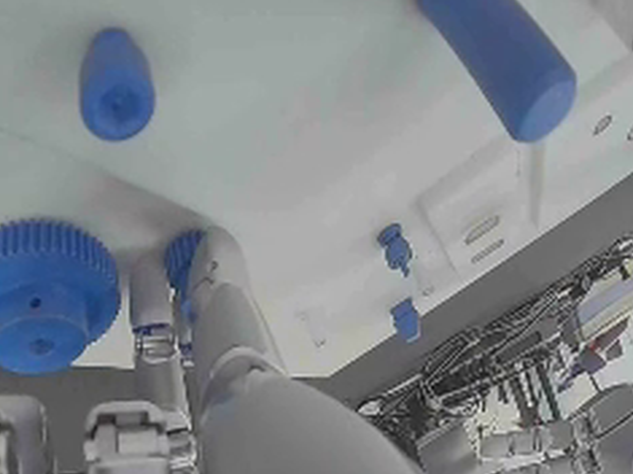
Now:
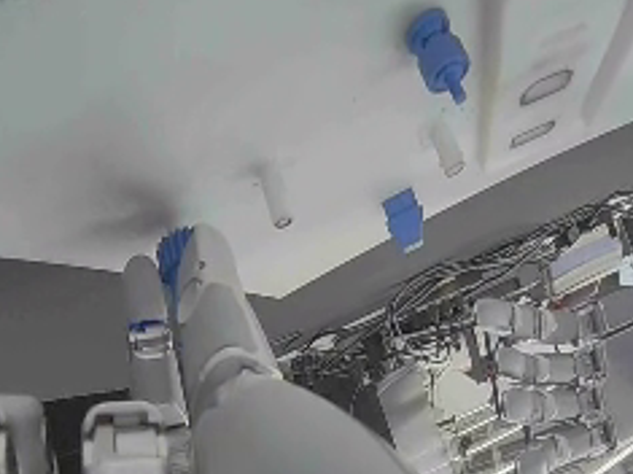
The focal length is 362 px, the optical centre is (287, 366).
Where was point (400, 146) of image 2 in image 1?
[391, 279]
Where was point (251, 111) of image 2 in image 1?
[296, 287]
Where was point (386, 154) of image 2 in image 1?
[383, 285]
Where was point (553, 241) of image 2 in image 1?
[568, 293]
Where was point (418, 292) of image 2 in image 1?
[448, 356]
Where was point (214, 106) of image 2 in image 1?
[276, 289]
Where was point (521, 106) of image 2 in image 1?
[468, 240]
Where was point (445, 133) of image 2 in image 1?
[419, 267]
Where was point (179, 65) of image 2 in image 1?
[258, 278]
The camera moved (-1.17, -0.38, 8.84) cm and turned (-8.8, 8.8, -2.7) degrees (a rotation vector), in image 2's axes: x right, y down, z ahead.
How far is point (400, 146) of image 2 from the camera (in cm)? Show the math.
Match in image 1: (391, 279)
Lens distortion: too large to triangulate
Estimated depth ≈ 13.8 cm
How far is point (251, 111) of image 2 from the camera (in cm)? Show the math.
Match in image 1: (296, 287)
Lens distortion: too large to triangulate
Estimated depth ≈ 9.6 cm
